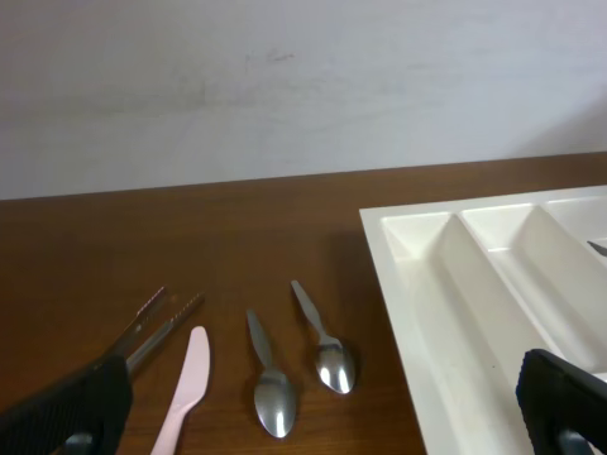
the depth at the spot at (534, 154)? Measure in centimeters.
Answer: 60.1 cm
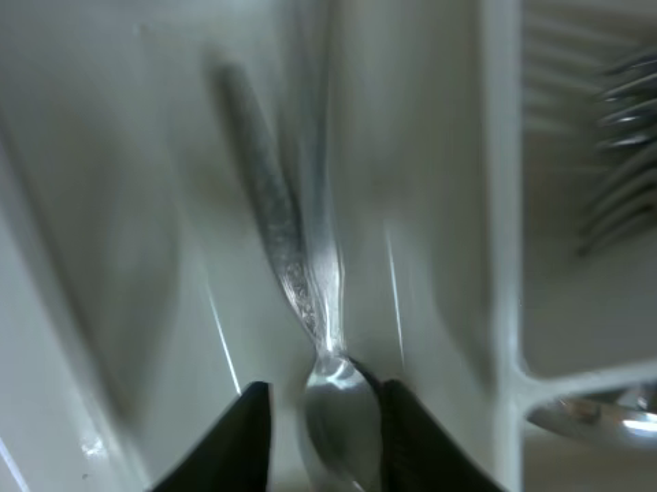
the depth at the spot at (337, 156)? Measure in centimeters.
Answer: 10.4 cm
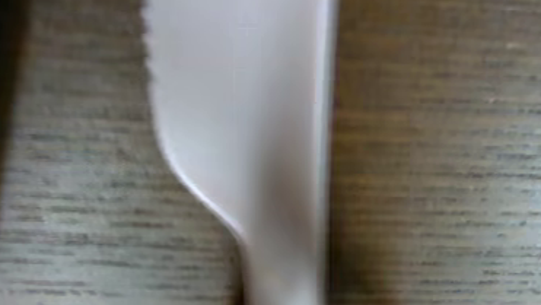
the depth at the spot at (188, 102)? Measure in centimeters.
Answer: 6.7 cm
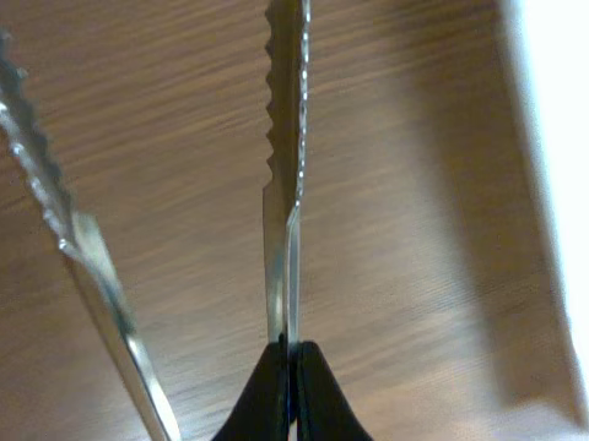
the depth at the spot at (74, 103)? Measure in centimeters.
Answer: 18.8 cm
